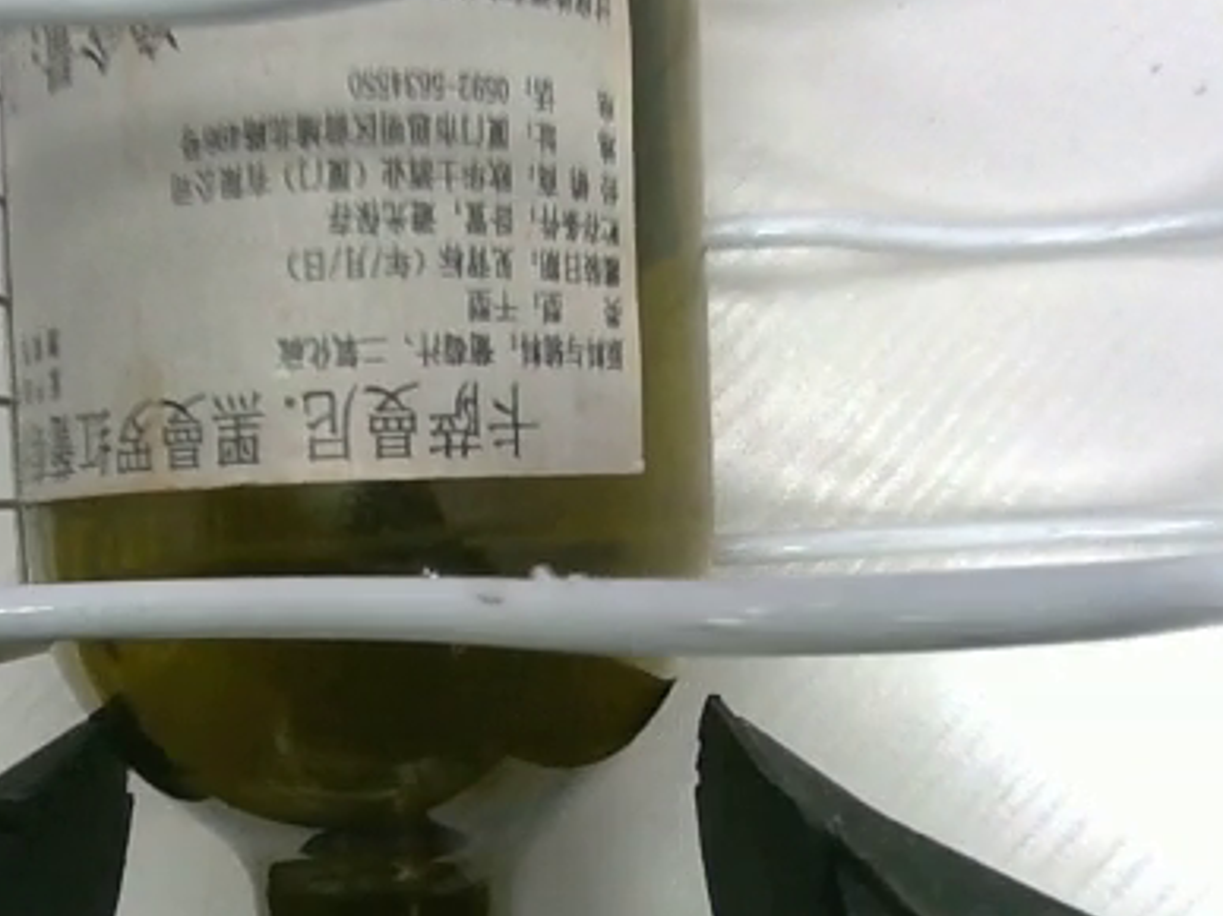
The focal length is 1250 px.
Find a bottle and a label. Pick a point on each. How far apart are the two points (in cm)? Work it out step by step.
Bottle: pixel (361, 298), depth ≈ 9.5 cm
Label: pixel (323, 247), depth ≈ 9.4 cm
Offset in the image plane ≈ 0.5 cm
Depth offset = 9.5 − 9.4 = 0.1 cm
Distance = √(offset in the image plane² + depth offset²) = √(0.5² + 0.1²) = 0.5 cm
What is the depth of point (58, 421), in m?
0.10
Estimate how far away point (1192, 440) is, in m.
0.17
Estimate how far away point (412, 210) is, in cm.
9.5
